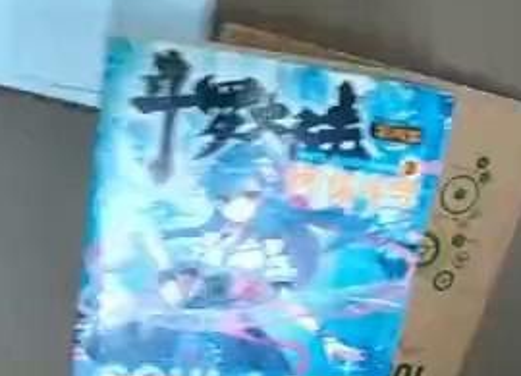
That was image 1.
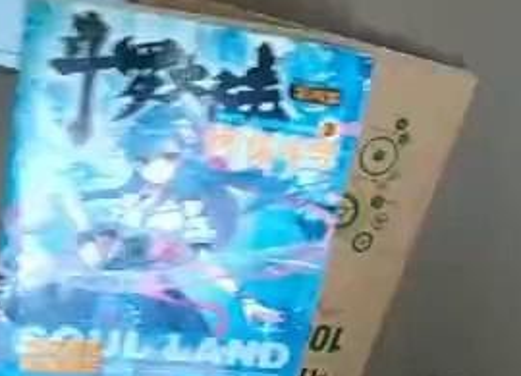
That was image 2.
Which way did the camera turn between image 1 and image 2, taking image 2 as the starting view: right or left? Left
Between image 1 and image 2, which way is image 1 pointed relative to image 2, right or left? Left
